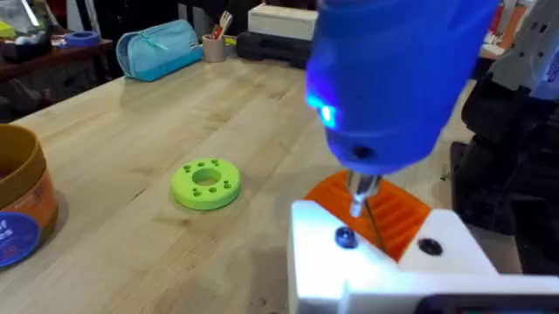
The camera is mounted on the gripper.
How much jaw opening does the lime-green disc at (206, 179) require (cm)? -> 8.6
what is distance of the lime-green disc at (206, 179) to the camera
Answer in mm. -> 432
